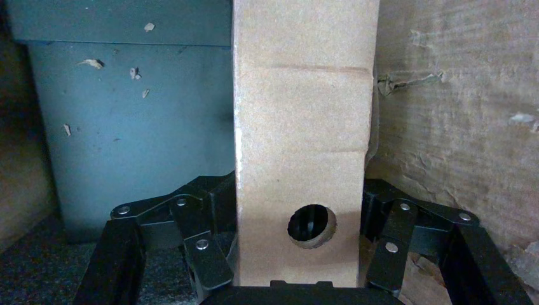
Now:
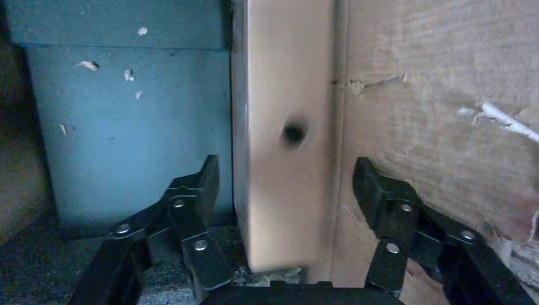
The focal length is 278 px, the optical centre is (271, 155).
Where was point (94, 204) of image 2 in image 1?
[99, 207]
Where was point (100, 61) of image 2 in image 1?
[105, 59]
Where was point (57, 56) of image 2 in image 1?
[61, 54]
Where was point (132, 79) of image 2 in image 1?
[138, 78]
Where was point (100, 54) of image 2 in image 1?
[105, 51]
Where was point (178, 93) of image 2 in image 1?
[185, 92]
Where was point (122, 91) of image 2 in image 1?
[128, 90]
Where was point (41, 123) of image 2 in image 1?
[45, 123]
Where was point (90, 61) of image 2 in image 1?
[95, 59]
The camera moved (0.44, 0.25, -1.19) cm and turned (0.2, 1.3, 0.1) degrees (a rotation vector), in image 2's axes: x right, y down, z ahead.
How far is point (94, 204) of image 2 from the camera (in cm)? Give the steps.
In image 1: (99, 207)
Lens distortion: small
Corrected for the turn = (99, 207) rotated by (-0.2, -1.3, -0.1) degrees = (90, 209)
Disparity in y = 209 - 204 = 5 px, too small to triangulate
Estimated depth: about 27.1 cm
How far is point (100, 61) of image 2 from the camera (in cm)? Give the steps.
In image 1: (105, 59)
Lens distortion: small
Corrected for the turn = (105, 59) rotated by (-0.2, -1.3, -0.1) degrees = (96, 59)
Disparity in x = 96 - 100 = -4 px, too small to triangulate
Estimated depth: about 23.5 cm
